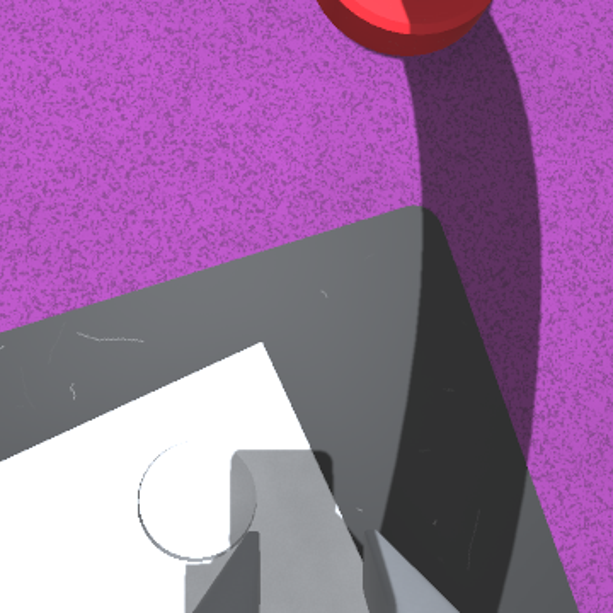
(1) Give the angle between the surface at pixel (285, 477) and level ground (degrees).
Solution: 0°
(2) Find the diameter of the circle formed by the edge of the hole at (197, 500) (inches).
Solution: 1.9 in
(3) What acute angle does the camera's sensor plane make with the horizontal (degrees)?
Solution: 9°
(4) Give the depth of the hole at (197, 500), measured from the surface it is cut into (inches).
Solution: 0.2 in
